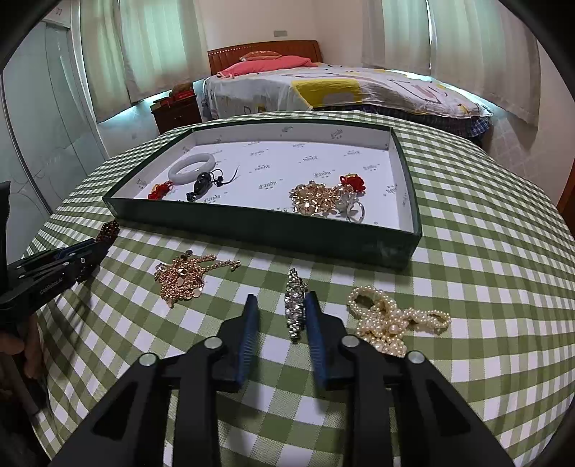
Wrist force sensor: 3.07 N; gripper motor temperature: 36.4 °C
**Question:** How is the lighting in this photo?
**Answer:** The scene is lit well enough to see the objects on the table clearly.

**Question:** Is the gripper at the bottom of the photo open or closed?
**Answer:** The gripper is open, with a gap between its two dark fingers.

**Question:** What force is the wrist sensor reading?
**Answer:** The wrist force sensor reads 3.07 N.

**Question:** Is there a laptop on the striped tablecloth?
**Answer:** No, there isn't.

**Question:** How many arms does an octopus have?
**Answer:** Eight arms.

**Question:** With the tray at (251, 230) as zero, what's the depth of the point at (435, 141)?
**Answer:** 123 millimeters

